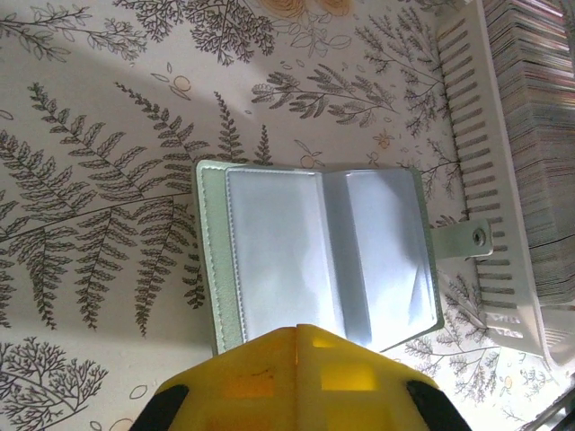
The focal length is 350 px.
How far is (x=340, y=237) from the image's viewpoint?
179 mm

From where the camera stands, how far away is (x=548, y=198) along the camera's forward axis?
0.700 feet

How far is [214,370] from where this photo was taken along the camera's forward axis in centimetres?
6.9

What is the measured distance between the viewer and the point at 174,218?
0.489 ft

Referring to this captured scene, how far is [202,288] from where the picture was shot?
15.1 centimetres

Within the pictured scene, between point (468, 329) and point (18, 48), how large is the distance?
290 mm

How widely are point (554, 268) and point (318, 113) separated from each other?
17.2cm

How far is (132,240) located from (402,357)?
0.164 meters

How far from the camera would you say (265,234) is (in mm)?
152

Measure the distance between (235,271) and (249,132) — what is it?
0.072 m

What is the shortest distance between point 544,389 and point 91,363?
33.3 cm

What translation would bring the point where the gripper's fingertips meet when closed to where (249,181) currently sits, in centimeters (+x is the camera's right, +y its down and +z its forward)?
(-1.9, -4.9, 5.7)

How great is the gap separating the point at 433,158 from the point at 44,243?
234 mm

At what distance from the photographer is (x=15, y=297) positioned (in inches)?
4.62

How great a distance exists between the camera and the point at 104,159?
0.138 meters

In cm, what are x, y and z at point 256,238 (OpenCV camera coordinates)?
(-1.4, 0.9, 14.8)

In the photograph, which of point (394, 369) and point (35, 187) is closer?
point (394, 369)

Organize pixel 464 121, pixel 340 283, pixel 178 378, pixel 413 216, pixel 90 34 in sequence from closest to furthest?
pixel 178 378 → pixel 90 34 → pixel 340 283 → pixel 413 216 → pixel 464 121

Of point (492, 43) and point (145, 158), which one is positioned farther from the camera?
point (492, 43)

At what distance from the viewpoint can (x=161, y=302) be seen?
0.464 feet

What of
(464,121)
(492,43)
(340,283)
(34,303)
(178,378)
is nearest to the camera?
(178,378)

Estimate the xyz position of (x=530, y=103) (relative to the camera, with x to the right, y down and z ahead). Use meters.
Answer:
(0.152, -0.071, 0.219)

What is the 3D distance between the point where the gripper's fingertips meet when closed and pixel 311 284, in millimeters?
73

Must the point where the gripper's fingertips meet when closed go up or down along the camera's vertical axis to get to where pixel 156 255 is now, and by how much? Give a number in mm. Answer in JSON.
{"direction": "up", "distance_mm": 18}

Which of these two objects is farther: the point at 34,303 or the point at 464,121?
the point at 464,121

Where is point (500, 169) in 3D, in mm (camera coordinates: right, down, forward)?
(140, -31, 231)

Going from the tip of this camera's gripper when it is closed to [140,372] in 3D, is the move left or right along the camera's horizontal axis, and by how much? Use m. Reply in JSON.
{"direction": "left", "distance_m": 0.060}
